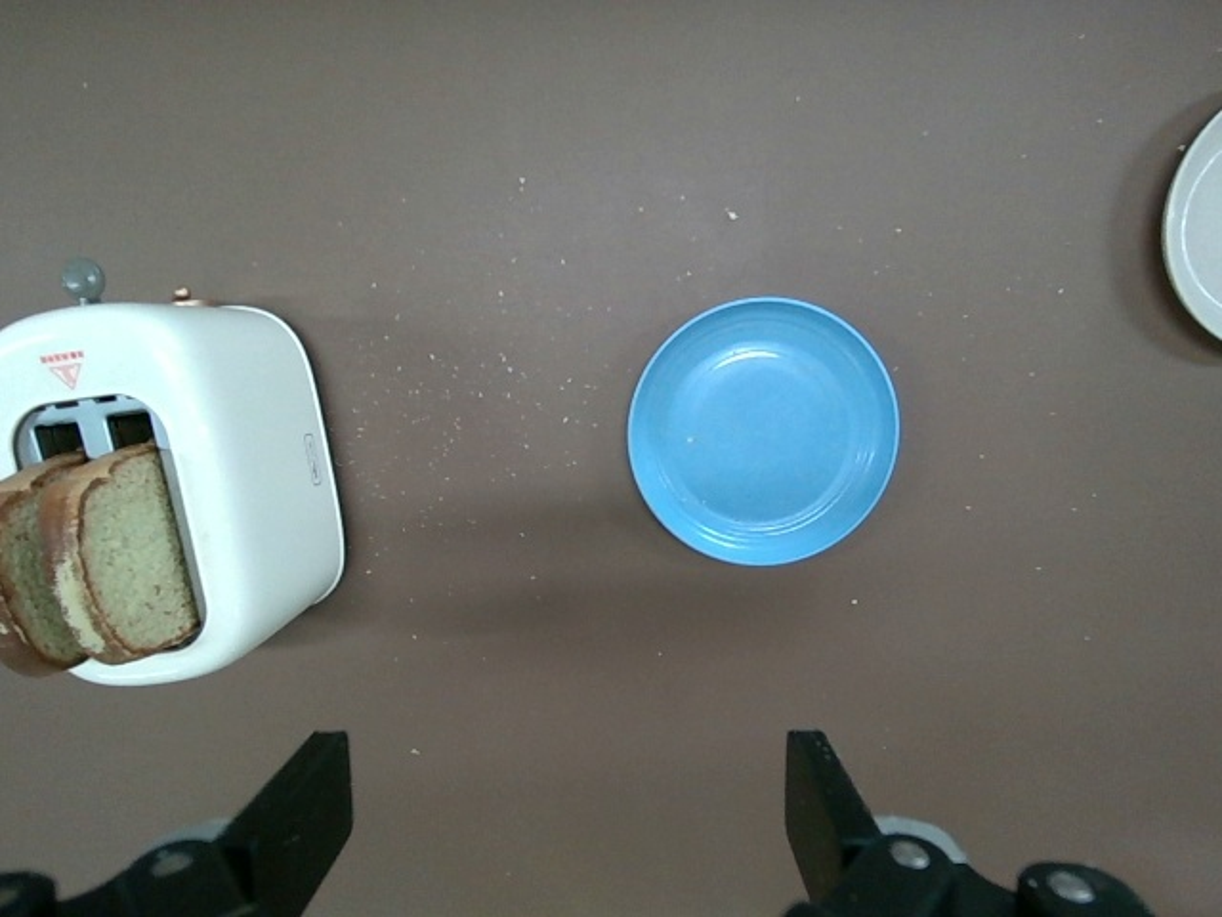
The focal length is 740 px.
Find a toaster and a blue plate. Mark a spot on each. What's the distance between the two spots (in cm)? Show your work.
Toaster: at (230, 459), depth: about 42.5 cm
Blue plate: at (764, 430), depth: about 55.8 cm
Gap across the image: about 33.5 cm
Depth gap = 55.8 - 42.5 = 13.3 cm
Straight-line distance = sqrt(gap across the image^2 + depth gap^2) = sqrt(33.5^2 + 13.3^2) = 36.0 cm
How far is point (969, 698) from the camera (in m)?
0.60
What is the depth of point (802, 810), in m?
0.14
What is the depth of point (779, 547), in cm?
56.1
